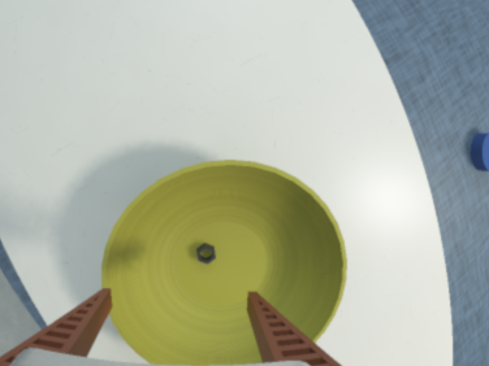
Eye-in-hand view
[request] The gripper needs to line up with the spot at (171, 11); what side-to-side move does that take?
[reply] From here, 1.1cm left.
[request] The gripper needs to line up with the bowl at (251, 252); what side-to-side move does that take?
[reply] From here, 4.9cm right.
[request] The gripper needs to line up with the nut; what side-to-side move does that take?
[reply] From here, 1.6cm right.
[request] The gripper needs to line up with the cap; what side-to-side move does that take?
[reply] From here, 28.4cm right.
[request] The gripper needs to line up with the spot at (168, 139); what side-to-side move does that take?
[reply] From here, 1.1cm left.
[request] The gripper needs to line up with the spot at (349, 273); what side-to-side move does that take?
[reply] From here, 13.4cm right.
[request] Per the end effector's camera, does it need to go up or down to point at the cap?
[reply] That's a move up.
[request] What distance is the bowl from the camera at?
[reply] Roughly 22.1cm.
